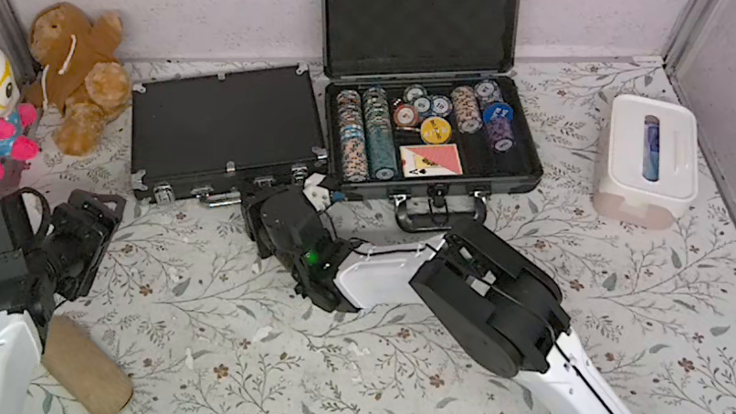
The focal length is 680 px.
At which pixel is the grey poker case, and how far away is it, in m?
(427, 111), 1.137 m
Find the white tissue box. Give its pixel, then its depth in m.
(653, 175), 0.988 m
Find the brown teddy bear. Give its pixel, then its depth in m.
(83, 80), 1.012 m
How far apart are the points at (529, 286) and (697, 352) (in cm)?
43.1
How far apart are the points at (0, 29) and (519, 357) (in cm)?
100.2
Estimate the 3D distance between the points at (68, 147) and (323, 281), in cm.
47.0
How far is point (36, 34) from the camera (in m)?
1.155
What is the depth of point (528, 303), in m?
0.626
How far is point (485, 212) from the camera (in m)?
1.015
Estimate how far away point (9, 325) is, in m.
0.567
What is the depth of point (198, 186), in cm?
103.2
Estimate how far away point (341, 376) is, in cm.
88.3
